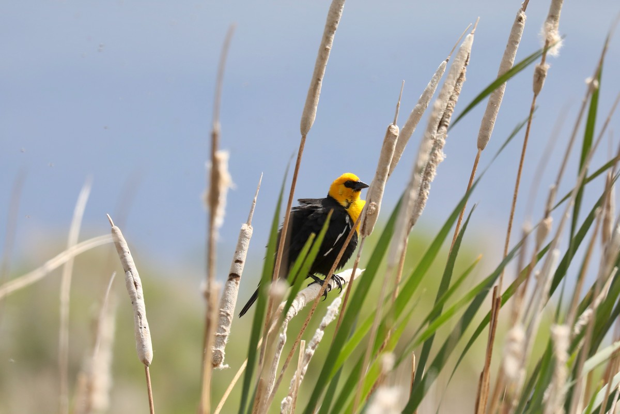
Check whether the cattail seed head seen at x=135, y=297 lies at a greater depth than the curved grass blade seen at x=439, y=308.
Answer:
yes
Depth of the brown cattail stalk seen at x=495, y=100 from the viewer? A rough figure will do.
Answer:
around 108 cm
From the camera's point of view, which is nearer: the surface at x=610, y=235 or the surface at x=217, y=191?
Answer:
the surface at x=217, y=191
What's the distance from my viewpoint to the surface at x=527, y=305? A rough figure will do.
Answer:
around 81 cm
Next, the distance between the curved grass blade seen at x=439, y=308 and the brown cattail stalk seen at x=495, y=100. A rough figure will do.
Answer:
around 34 cm
Distance between the surface at x=610, y=235 and the cattail seed head seen at x=135, y=297 please
A rough figure will do.
Answer:
around 56 cm
